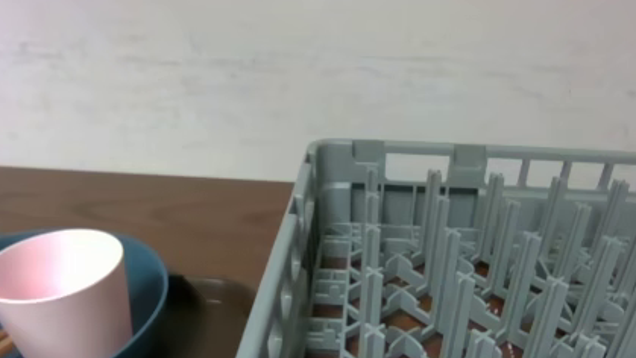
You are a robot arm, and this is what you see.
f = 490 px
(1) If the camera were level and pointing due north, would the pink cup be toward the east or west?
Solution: West
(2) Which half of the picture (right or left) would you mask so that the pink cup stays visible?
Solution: Right
